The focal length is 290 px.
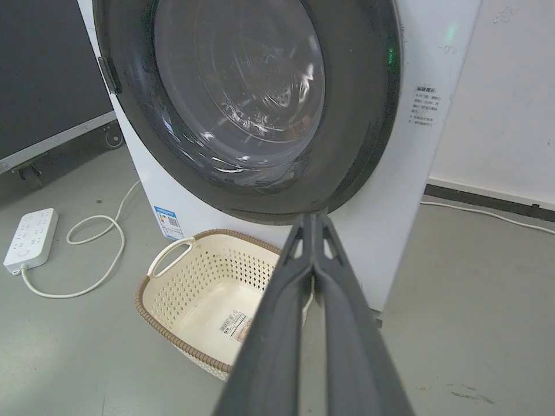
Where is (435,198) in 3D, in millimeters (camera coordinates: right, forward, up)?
(551, 938, 34)

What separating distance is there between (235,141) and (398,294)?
520 mm

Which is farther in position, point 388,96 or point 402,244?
point 402,244

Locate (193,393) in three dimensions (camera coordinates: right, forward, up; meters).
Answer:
(-0.155, 0.534, -0.344)

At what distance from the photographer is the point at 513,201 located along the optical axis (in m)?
0.825

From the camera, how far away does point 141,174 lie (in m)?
0.696

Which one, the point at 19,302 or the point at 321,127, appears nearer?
the point at 321,127

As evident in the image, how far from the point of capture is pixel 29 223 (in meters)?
0.931

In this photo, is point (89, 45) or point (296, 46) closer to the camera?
point (296, 46)

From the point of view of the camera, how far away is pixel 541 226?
2.598 ft

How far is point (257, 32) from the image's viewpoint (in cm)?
40.7

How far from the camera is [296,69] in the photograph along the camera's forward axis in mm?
408

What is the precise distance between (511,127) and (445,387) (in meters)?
0.707

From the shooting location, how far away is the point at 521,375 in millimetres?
497

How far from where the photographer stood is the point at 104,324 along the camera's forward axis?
0.663 metres

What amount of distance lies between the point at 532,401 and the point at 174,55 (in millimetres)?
893

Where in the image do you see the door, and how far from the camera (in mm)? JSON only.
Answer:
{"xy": [239, 99], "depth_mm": 494}

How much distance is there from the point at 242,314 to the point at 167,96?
1.556ft
